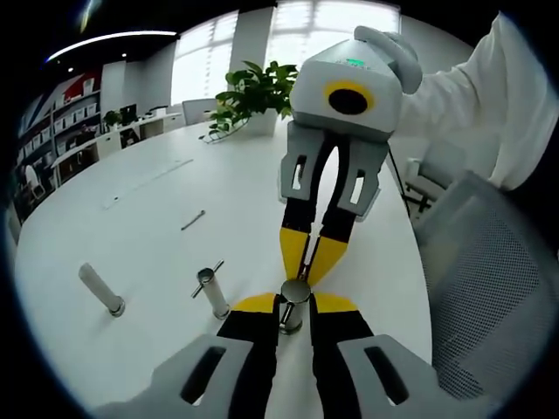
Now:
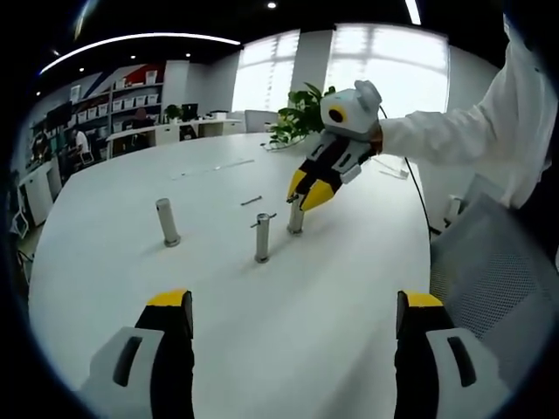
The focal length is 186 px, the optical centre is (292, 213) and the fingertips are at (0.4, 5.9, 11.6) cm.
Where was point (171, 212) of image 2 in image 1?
[99, 278]
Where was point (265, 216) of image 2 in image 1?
[207, 275]
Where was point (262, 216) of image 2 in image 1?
[204, 278]
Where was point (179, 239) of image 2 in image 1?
[123, 304]
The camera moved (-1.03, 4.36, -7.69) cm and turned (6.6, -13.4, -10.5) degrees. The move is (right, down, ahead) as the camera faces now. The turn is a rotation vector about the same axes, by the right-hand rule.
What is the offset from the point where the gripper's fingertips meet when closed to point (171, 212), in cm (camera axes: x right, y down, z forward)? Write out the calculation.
Same point in image 1: (99, 278)
Lens distortion: too large to triangulate
Depth by eye ≈ 20.6 cm
Right of the camera ≈ -15.8 cm
Down from the camera ≈ -0.1 cm
Offset = (right, down, depth) − fingertips = (-15.8, -0.1, 20.6) − (0.4, 5.9, 11.6) = (-16.2, -6.0, 9.0) cm
Between the fingers? no
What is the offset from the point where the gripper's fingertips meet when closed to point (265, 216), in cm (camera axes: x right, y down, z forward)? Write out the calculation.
Same point in image 1: (207, 275)
Lens distortion: large, but it has little effect on this depth
Without the rotation = (207, 275) rotated by (-6.6, 13.4, 10.5) degrees = (242, 281)
Parallax in y = 281 − 216 = 65 px
Pixels from centre = 281 − 213 = 68 px
Depth = (focal length × move down − pixels from centre × move ahead) ÷ parallax = (186 × 4.36 − 68 × (-7.69)) ÷ 65 = (810.96 − (-522.92)) ÷ 65 = 1333.88 ÷ 65 = 20.5 cm
Right of the camera = (x − centre x) × depth ÷ focal length = (265 − 292) × 20.5 ÷ 186 = -3.0 cm
Down from the camera = (y − centre y) × depth ÷ focal length = (216 − 213) × 20.5 ÷ 186 = 0.3 cm
Offset = (right, down, depth) − fingertips = (-3.0, 0.3, 20.5) − (0.4, 5.9, 11.6) = (-3.4, -5.6, 8.9) cm
Between the fingers? no
